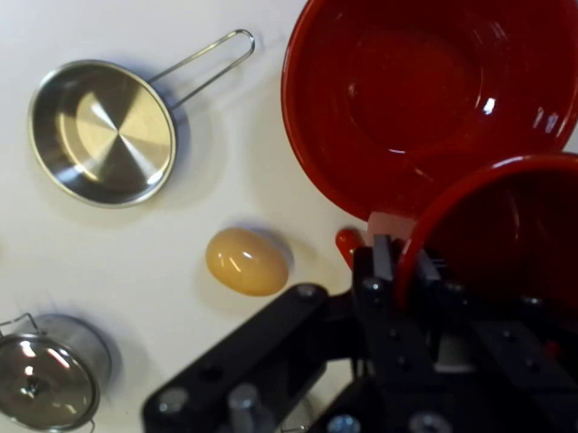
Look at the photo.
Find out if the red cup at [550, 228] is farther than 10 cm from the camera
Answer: yes
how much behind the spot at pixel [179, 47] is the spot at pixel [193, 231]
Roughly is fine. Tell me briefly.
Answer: 5 cm more distance.
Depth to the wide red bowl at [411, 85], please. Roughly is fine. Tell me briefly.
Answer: The wide red bowl at [411, 85] sits about 29 cm away.
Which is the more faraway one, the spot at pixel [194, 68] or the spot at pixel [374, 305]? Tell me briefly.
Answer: The spot at pixel [194, 68].
